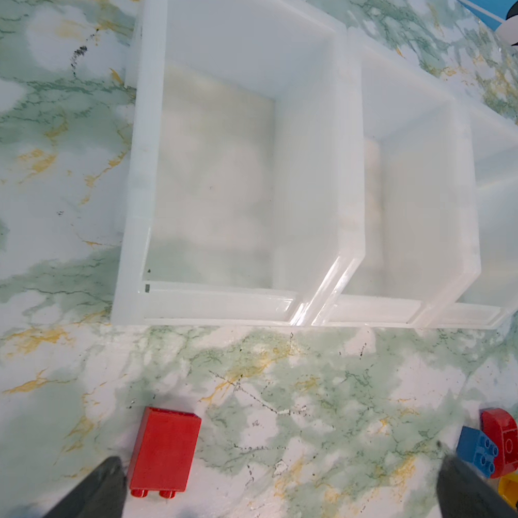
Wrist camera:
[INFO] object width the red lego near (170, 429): 0.034 meters
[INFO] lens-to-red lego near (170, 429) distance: 0.202 meters
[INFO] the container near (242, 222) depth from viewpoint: 0.255 meters
